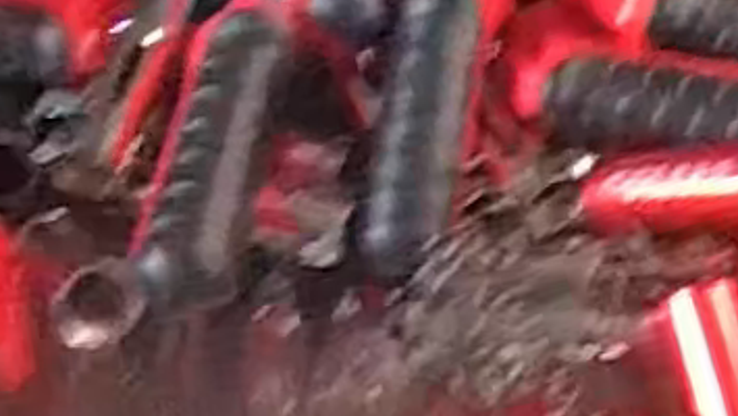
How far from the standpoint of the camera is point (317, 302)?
1.506 ft

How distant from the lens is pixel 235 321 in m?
0.45

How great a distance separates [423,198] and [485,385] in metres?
0.07

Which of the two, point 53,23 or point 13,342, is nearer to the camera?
point 13,342

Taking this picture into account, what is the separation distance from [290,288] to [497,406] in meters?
0.10

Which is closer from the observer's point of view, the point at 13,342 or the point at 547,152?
the point at 13,342

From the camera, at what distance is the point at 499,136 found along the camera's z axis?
18.47 inches

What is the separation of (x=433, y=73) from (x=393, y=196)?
0.05 meters

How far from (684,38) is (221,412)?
20.8 cm

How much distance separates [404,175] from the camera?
17.50 inches

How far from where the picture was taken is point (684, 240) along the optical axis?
437 mm

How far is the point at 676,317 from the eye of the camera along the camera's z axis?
42.3 cm

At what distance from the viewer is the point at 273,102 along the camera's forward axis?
0.44 m

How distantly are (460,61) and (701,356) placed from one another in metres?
0.13

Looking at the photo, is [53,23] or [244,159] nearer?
[244,159]

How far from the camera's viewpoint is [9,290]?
411mm

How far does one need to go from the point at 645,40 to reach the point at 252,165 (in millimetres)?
147

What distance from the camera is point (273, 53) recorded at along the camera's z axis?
441 mm

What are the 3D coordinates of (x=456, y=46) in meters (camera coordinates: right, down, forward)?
(0.031, -0.057, 0.451)

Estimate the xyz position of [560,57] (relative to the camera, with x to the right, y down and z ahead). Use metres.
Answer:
(0.067, -0.053, 0.450)

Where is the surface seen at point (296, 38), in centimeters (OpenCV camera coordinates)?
(-2.5, -5.9, 44.4)
